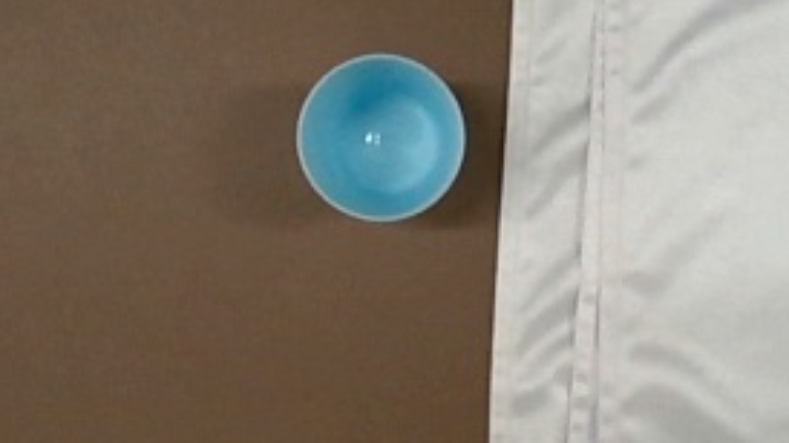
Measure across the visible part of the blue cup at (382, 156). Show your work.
Actual span ≈ 8.3 cm
Edges: (382, 56), (382, 222)
Span in pixels = 222 − 56 = 166 px
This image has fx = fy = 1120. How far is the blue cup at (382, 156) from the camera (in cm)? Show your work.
Distance from the camera = focal length × actual span / span in pixels = 1120 × 8.3 / 166 = 56.0 cm
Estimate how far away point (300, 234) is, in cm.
59.9
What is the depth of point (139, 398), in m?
0.607
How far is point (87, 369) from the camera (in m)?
0.607
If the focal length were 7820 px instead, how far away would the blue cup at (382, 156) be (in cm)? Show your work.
Distance from the camera = focal length × actual span / span in pixels = 7820 × 8.3 / 166 = 391.0 cm
